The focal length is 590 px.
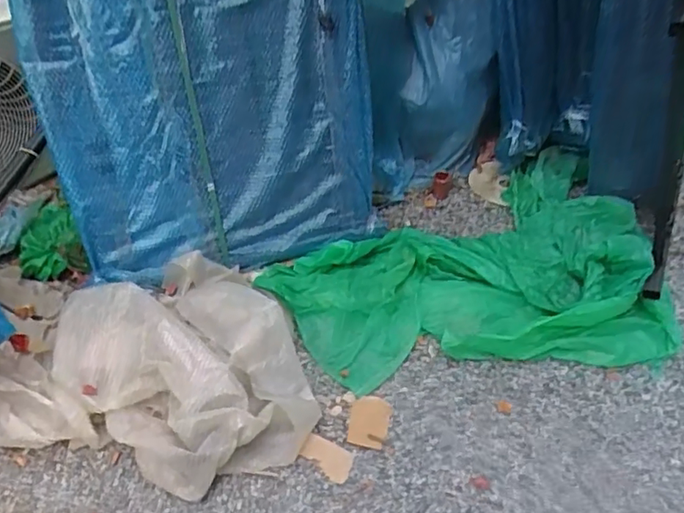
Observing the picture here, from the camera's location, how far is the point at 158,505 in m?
1.172

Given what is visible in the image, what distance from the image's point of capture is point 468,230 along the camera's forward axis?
77.37 inches

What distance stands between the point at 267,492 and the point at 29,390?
0.551 meters

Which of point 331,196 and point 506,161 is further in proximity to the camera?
point 506,161

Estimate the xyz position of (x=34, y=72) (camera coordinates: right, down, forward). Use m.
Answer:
(-0.669, -0.399, 1.231)

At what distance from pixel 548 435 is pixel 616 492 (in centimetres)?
17.6

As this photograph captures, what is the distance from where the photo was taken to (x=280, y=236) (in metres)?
1.621

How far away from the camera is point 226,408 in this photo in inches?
47.29

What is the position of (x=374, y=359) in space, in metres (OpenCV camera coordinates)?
(0.082, 0.260, 1.485)

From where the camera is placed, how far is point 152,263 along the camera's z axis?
4.868ft

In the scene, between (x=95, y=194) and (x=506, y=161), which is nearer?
(x=95, y=194)

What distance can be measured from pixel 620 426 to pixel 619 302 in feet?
1.115

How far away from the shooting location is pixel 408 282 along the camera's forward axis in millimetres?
1634

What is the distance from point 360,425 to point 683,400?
2.782 feet

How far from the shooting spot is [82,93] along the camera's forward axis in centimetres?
127.5

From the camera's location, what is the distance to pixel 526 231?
182.2 centimetres

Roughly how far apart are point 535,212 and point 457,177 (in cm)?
31.4

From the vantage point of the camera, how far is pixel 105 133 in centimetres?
133.7

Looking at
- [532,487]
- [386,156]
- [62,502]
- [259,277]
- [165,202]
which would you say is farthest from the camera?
[386,156]

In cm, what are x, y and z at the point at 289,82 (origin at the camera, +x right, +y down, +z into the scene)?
(-13.3, -44.1, 147.7)

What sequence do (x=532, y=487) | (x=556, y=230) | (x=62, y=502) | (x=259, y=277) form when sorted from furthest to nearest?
(x=556, y=230), (x=259, y=277), (x=532, y=487), (x=62, y=502)

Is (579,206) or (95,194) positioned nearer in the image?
(95,194)

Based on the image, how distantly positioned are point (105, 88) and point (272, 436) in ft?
2.816
